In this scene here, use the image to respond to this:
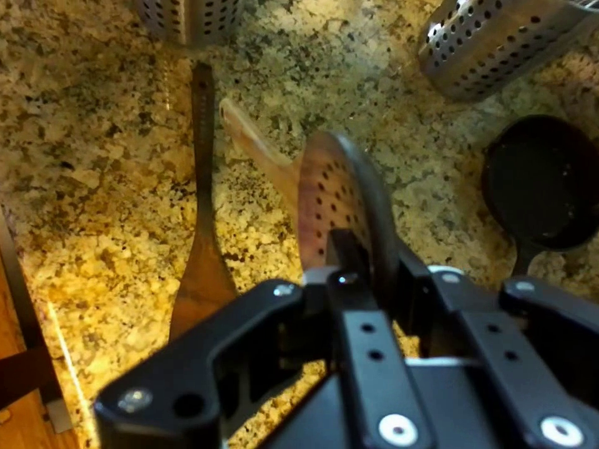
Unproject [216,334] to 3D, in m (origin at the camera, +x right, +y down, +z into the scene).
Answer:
(-0.018, 0.024, 0.101)

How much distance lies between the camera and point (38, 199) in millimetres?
418

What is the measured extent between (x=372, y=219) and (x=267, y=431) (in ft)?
1.17

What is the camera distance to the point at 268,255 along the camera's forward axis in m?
0.46

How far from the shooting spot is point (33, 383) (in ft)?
2.96

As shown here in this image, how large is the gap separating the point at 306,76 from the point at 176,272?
0.832ft

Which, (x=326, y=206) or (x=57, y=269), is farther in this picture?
(x=57, y=269)

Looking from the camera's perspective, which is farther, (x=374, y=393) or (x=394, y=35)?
(x=394, y=35)

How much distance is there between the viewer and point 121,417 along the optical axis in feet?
0.25

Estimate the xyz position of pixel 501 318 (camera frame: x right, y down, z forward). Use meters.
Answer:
(0.045, 0.021, 0.104)

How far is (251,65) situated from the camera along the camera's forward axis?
49.1 centimetres

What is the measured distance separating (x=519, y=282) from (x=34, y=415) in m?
1.37

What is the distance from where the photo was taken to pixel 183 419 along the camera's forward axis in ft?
0.28

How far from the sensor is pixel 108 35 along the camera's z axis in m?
0.46

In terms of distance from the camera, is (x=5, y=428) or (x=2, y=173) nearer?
(x=2, y=173)

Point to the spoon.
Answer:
(324, 194)

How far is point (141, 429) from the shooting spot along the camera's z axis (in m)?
0.08

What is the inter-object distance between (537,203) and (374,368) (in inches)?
20.86
